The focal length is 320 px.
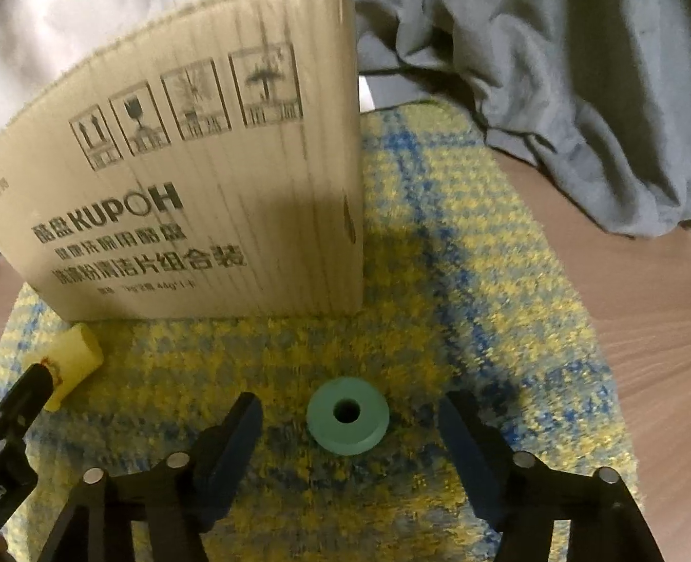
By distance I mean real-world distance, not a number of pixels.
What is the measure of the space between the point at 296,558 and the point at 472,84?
1.401 feet

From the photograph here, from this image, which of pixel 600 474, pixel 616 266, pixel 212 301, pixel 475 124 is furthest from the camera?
pixel 475 124

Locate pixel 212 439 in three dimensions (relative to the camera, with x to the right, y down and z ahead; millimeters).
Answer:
(-38, 44, 77)

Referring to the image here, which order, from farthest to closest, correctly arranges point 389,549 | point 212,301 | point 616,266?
point 616,266 > point 212,301 > point 389,549

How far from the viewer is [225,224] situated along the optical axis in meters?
0.111

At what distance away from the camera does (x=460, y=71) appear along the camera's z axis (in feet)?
0.938

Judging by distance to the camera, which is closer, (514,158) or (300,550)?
(300,550)

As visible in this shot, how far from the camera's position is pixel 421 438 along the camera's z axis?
12.3 centimetres

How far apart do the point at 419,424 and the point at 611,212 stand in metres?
0.257

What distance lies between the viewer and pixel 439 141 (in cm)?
29.5

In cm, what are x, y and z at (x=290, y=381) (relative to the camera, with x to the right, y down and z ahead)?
(-2.7, 4.8, 14.5)

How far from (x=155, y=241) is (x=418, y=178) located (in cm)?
20.3

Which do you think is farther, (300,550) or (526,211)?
(526,211)

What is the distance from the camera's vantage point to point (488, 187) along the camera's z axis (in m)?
0.239

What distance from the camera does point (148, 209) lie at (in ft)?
0.337

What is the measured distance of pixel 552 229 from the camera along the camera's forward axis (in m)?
0.216

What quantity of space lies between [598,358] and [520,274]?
73mm

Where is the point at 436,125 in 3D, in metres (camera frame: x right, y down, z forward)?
(0.102, -0.180, 0.322)

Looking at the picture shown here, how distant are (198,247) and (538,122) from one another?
1.019ft

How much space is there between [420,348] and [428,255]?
0.065m

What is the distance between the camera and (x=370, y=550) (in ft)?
0.304

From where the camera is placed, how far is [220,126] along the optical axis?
0.080 meters
